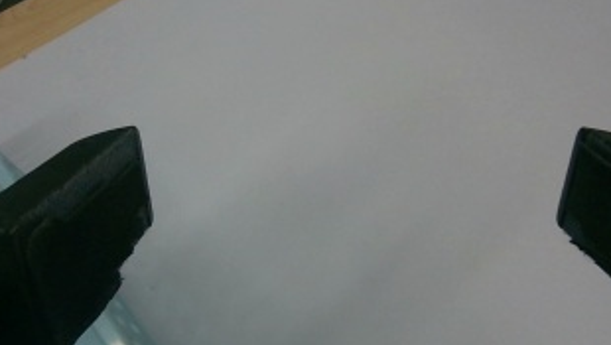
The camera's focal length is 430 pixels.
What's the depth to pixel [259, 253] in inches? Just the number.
9.3
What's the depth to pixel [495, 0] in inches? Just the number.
12.7
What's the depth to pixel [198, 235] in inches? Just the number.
9.6
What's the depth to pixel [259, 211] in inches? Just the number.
9.8
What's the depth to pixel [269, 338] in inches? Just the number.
8.4
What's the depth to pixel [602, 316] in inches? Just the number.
8.0
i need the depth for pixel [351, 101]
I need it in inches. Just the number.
11.2
